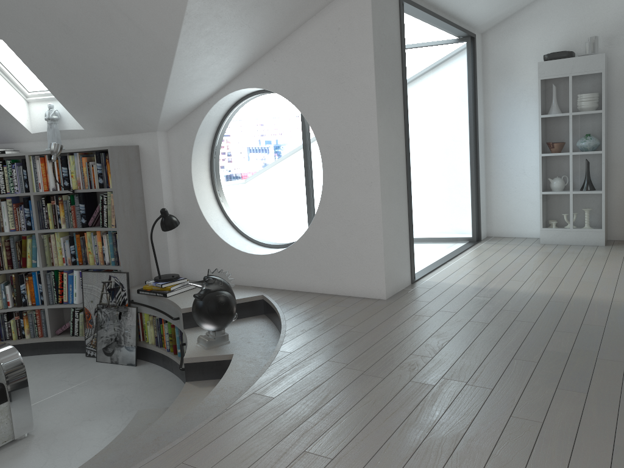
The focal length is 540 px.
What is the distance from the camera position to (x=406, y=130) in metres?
4.51

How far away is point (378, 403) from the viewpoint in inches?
99.3

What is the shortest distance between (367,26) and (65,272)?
377 centimetres

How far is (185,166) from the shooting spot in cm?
520

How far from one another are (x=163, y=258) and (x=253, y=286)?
104cm

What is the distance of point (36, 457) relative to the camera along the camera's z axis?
11.7 feet

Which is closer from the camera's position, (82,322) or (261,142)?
(82,322)

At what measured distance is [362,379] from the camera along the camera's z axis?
9.15ft

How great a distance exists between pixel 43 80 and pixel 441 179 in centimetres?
2474

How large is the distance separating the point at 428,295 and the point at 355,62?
1.90 m

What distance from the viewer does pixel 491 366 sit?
2850mm

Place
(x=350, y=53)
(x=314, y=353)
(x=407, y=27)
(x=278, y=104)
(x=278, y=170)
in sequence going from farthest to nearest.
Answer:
1. (x=278, y=104)
2. (x=278, y=170)
3. (x=407, y=27)
4. (x=350, y=53)
5. (x=314, y=353)

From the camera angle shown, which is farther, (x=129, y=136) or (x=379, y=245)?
(x=129, y=136)

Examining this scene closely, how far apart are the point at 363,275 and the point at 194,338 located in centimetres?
141

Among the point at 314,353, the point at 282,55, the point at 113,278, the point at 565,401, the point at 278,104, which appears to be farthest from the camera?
the point at 278,104

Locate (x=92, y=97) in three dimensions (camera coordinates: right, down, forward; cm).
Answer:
(-197, -107, 483)

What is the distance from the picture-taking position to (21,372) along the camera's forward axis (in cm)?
379

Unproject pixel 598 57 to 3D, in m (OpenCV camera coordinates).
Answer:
(2.93, -1.64, 5.52)

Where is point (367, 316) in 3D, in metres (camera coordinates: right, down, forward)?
(0.39, 0.70, 3.84)

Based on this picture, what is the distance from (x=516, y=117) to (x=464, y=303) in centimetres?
325

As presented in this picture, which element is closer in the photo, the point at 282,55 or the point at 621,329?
the point at 621,329

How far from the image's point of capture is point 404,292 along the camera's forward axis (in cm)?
441

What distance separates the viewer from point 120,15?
11.9 ft
